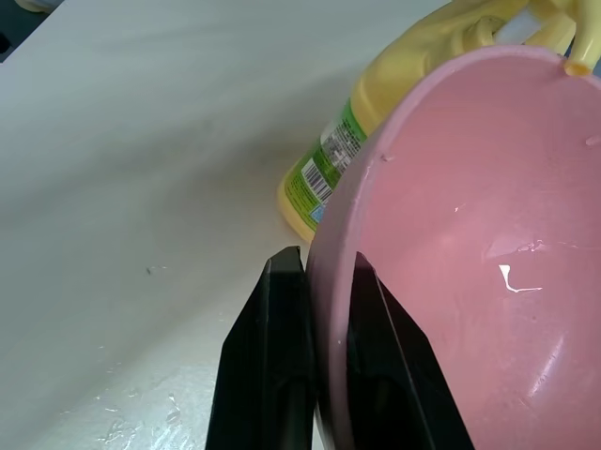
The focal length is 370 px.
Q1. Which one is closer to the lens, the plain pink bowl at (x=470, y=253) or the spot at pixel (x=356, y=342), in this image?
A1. The spot at pixel (x=356, y=342).

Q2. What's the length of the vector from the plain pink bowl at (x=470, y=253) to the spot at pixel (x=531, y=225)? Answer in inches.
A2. Roughly 1.1 inches.

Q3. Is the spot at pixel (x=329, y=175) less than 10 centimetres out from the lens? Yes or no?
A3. No.

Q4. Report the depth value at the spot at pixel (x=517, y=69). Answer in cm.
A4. Roughly 9.6 centimetres.

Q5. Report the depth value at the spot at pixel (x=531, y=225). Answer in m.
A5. Roughly 0.145 metres.

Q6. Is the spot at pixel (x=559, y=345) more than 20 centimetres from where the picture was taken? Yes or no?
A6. No.

